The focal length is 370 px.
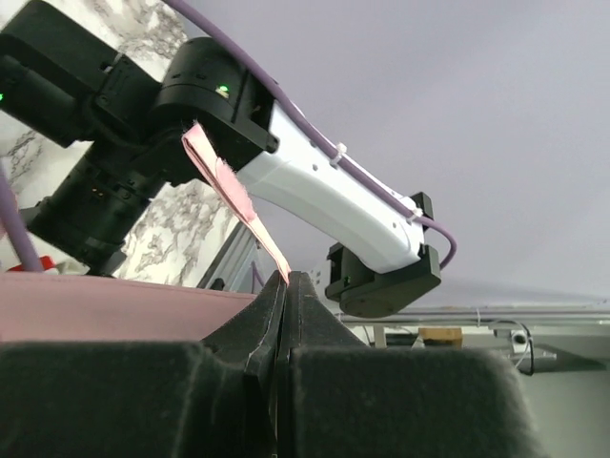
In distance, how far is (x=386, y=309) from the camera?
38.7 centimetres

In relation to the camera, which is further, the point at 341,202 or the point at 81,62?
the point at 341,202

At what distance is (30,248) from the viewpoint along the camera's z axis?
7.29 inches

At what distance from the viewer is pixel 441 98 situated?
2.137 ft

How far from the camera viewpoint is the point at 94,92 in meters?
0.214

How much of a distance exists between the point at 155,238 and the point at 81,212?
0.291m

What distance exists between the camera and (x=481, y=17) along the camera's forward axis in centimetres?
57.7

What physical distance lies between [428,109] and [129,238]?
1.757 ft

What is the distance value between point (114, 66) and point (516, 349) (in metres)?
0.921

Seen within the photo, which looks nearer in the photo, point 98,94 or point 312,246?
point 98,94

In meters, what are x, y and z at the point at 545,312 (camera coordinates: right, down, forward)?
(0.560, 0.185, 0.868)

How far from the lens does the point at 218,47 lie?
0.754 ft

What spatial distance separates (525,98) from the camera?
629 mm

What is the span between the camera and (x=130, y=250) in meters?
0.481

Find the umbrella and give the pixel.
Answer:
[233, 195]

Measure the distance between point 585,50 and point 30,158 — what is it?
76.4 cm

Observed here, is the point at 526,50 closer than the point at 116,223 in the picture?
No

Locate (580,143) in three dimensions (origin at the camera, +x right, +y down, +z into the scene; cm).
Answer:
(48.7, -16.0, 65.7)
